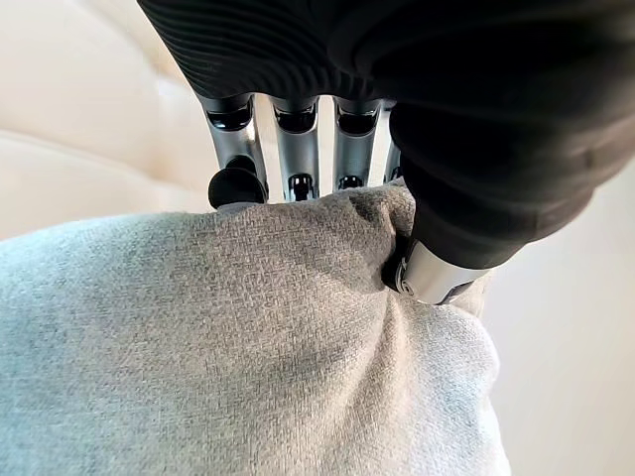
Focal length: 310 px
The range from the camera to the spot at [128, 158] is 18.2 inches.
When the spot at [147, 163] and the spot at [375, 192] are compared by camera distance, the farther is the spot at [147, 163].
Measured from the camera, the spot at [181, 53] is 3.0 inches away.
